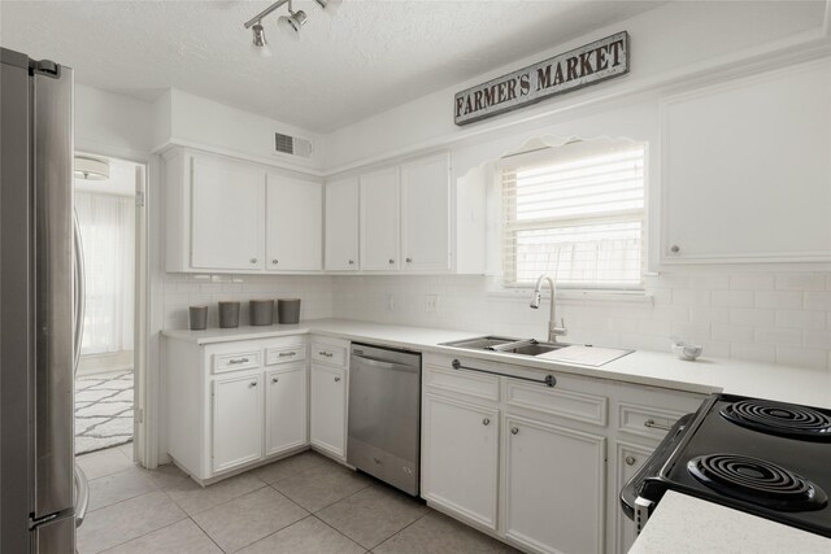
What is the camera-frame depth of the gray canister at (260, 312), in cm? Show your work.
Edge pixels: (261, 299), (261, 326)
Real size across the view ~ 21.7 cm
Size in pixels = 326 - 299 = 27 px
Focal length ~ 430 px
Depth = focal length * real size / size in pixels = 430 * 21.7 / 27 = 345.6 cm
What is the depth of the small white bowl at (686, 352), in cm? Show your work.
Edge pixels: (673, 348), (702, 353)
Real size across the view ~ 14.2 cm
Size in pixels = sqrt((702 - 673)**2 + (353 - 348)**2) = 29 px
Depth = focal length * real size / size in pixels = 430 * 14.2 / 29 = 210.6 cm
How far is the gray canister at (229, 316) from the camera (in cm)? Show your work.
Edge pixels: (229, 301), (229, 328)
Real size across the view ~ 21.3 cm
Size in pixels = 328 - 301 = 27 px
Depth = focal length * real size / size in pixels = 430 * 21.3 / 27 = 339.2 cm
